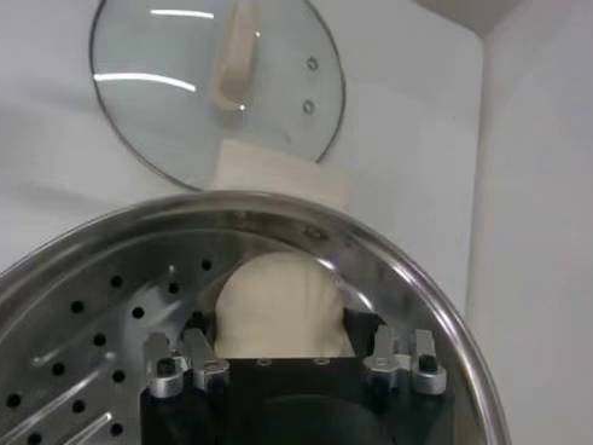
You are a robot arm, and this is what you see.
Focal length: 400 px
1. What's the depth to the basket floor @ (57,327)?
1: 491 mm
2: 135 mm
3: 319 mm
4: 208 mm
4: 208 mm
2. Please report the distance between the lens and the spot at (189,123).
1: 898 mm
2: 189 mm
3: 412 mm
3: 412 mm
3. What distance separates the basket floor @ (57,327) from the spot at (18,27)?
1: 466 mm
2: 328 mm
2: 328 mm
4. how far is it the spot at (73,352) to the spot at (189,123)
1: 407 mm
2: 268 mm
2: 268 mm
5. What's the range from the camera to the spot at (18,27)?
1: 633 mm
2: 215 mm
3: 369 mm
3: 369 mm
